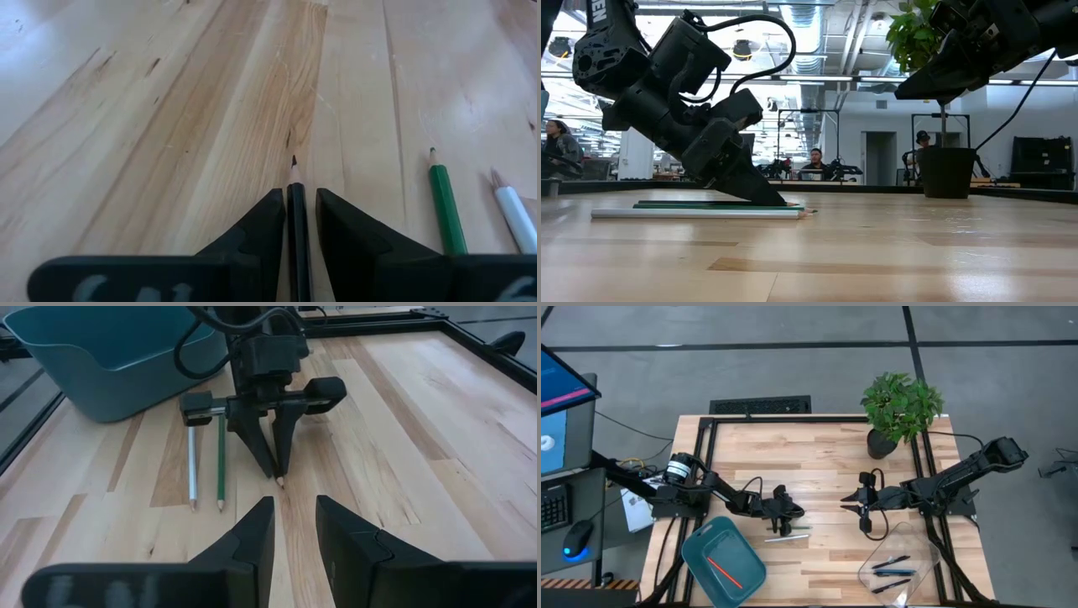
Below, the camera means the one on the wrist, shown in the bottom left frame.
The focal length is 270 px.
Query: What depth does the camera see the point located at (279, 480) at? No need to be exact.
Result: 0.30 m
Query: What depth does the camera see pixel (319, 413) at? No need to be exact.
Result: 0.36 m
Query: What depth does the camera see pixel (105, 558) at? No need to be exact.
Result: 0.24 m
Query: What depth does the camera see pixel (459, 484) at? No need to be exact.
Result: 0.29 m
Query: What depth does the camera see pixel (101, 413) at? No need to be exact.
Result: 0.36 m
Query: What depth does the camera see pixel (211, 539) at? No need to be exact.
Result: 0.25 m
